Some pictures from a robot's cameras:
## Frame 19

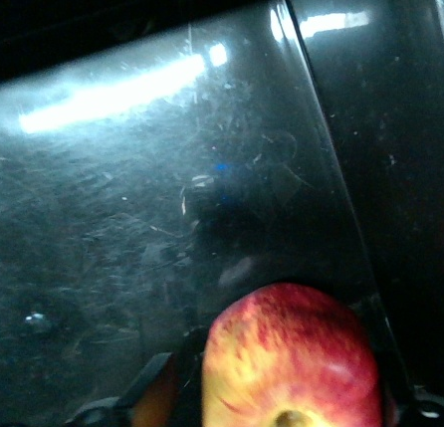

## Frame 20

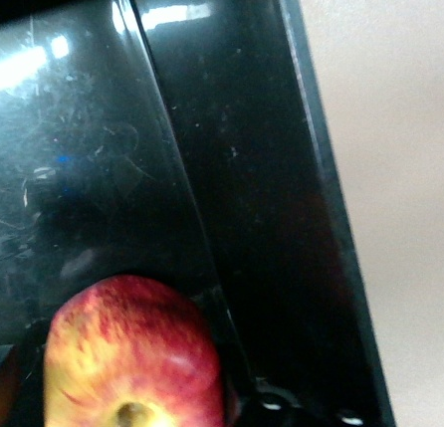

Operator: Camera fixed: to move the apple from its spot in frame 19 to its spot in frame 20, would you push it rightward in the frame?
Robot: No
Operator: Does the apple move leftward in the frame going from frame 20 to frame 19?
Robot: No
